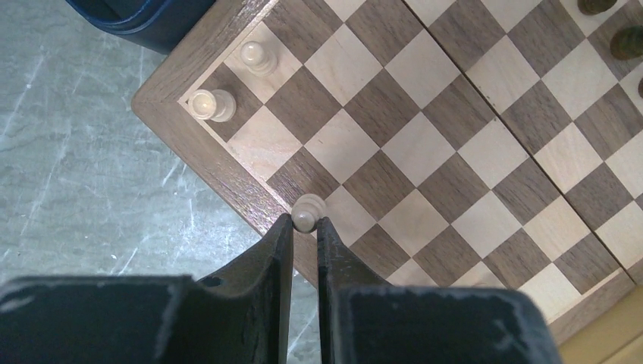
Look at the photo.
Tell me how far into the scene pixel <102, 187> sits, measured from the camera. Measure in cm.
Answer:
21.2 cm
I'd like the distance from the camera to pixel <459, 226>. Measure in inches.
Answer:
7.5 in
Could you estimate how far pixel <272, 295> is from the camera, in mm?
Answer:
76 mm
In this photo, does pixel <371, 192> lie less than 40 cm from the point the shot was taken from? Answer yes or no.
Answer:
yes
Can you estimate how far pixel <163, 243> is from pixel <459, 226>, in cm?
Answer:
18.9 cm
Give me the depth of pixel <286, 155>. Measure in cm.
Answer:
18.2 cm
